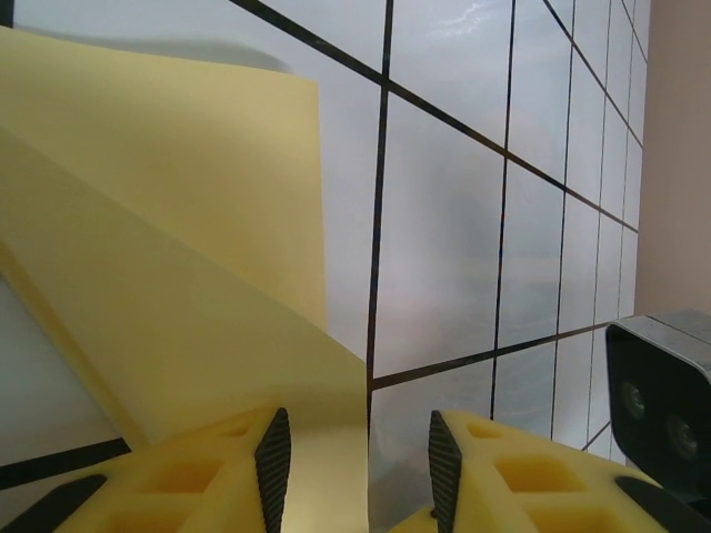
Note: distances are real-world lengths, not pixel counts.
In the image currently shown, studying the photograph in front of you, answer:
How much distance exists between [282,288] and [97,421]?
0.050 meters

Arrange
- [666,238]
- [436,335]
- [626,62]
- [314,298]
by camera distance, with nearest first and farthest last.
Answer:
[314,298] → [436,335] → [626,62] → [666,238]

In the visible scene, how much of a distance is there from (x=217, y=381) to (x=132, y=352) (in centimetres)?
2.0

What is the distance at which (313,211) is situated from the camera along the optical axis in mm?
120

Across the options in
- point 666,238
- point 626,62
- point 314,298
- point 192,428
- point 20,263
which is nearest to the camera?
point 20,263

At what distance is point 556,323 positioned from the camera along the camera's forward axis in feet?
0.949

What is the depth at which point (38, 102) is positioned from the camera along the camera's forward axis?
0.073 meters

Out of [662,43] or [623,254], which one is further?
[662,43]

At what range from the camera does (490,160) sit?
0.675 feet

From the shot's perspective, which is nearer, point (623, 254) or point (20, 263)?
point (20, 263)

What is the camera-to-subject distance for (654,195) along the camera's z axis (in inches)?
21.98

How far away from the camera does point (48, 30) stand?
74 mm

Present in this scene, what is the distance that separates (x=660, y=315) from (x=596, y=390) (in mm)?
306

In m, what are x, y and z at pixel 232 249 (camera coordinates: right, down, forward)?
(-0.028, -0.005, 0.102)

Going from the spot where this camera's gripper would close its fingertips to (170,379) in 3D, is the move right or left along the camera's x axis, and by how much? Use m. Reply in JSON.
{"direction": "left", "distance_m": 0.040}

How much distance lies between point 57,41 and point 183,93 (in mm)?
23

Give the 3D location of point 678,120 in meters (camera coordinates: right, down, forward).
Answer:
(0.413, -0.189, 0.553)

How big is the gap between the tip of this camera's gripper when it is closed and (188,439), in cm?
3.5

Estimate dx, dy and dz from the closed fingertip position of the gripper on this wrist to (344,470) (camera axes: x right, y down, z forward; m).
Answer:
(-0.004, 0.027, 0.040)

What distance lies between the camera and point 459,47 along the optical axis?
0.590ft

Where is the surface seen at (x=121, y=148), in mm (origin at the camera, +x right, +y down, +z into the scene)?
(-44, -23, 83)

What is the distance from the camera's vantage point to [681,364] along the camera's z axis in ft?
0.339

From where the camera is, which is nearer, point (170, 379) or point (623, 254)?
point (170, 379)

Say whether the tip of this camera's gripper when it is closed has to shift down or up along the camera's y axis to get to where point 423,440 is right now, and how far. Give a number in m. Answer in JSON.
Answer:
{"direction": "down", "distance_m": 0.033}

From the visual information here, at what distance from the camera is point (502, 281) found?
22.1 cm

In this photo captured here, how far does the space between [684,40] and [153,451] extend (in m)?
0.742

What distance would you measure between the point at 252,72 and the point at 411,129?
0.070m
